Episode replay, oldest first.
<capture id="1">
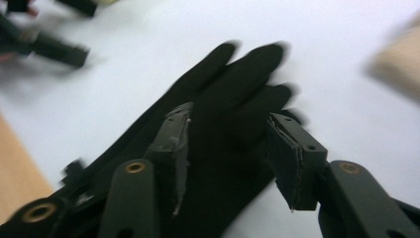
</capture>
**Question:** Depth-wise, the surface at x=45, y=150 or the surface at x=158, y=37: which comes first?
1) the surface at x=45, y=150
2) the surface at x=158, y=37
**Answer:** 1

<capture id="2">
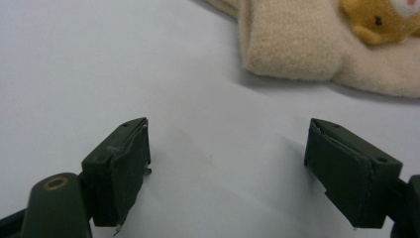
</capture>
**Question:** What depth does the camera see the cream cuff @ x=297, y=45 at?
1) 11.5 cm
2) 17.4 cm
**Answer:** 1

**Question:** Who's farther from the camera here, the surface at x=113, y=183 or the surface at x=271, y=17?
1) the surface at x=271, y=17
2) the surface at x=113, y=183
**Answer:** 1

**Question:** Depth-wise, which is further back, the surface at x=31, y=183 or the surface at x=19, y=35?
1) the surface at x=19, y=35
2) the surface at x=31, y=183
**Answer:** 1

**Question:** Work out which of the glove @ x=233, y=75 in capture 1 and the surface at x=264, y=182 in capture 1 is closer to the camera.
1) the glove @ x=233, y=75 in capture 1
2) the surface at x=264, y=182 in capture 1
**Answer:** 2

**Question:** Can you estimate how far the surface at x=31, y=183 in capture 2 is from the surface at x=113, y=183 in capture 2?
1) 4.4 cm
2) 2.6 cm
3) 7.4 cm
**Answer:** 3

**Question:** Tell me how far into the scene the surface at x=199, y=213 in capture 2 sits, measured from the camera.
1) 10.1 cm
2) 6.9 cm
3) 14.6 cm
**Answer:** 1

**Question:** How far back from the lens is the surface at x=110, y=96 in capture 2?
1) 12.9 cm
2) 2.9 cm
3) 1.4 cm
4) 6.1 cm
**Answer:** 1

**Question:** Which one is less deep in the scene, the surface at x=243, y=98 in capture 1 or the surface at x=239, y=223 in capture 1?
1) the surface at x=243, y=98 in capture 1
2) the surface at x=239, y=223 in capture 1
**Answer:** 2

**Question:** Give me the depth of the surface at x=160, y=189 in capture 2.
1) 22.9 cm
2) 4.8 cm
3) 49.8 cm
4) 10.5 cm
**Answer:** 4

